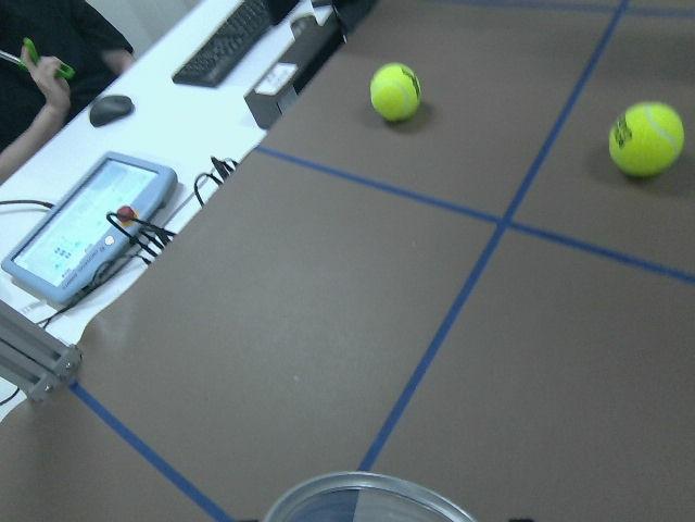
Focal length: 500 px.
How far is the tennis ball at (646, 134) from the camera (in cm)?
50.7
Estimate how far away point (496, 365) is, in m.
0.469
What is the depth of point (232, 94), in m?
1.077
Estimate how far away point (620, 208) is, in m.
0.531
